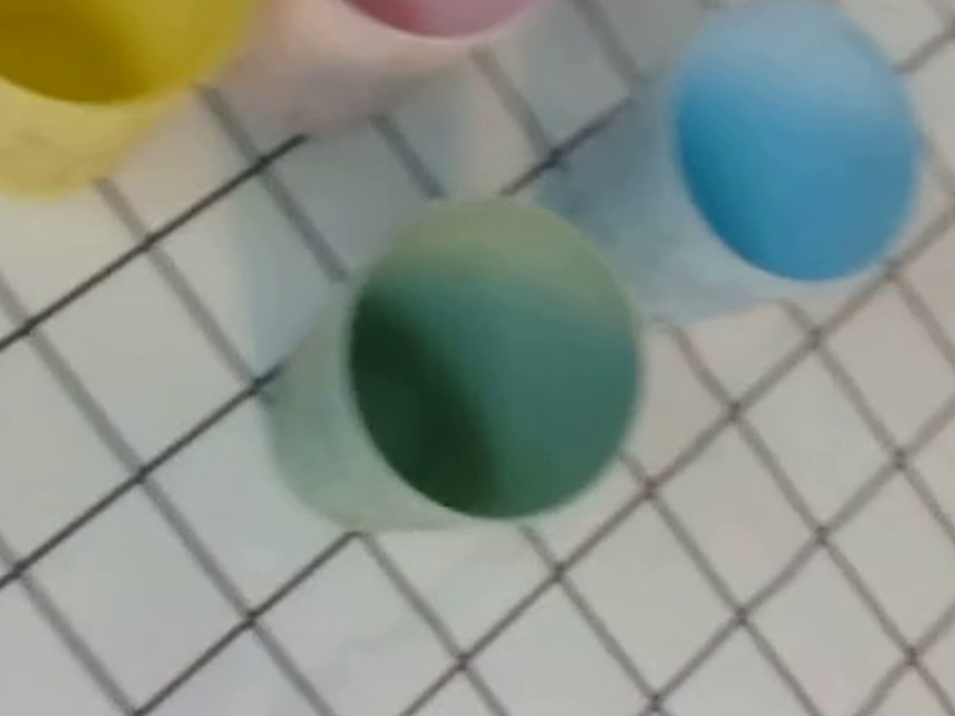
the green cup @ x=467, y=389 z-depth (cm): 41.4
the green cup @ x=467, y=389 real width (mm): 91
